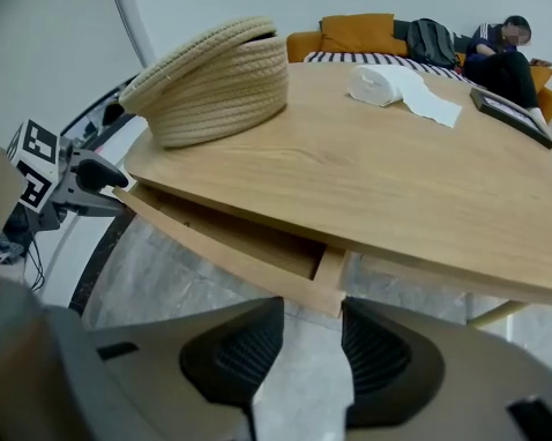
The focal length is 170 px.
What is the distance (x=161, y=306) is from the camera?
0.598m

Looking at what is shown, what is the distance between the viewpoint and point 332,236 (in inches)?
3.51

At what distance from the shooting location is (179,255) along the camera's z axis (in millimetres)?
698

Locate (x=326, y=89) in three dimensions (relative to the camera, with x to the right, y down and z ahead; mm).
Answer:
(66, -193, 210)

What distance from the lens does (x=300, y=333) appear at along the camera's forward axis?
17.06 inches

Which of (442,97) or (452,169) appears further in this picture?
(442,97)

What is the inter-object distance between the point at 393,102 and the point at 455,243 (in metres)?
0.172

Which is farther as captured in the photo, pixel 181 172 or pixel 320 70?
pixel 320 70

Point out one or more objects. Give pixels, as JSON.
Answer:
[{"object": "orange sofa", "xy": [359, 34]}]

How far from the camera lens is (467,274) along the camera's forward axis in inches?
2.14

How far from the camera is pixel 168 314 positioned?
1.878 ft

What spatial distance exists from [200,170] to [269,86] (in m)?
0.107

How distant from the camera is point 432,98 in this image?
0.140m

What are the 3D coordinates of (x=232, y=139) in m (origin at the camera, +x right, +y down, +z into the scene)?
(-0.048, -0.085, 0.175)

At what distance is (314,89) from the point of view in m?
0.216

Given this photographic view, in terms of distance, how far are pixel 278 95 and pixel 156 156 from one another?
0.177 metres

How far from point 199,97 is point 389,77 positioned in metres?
0.198
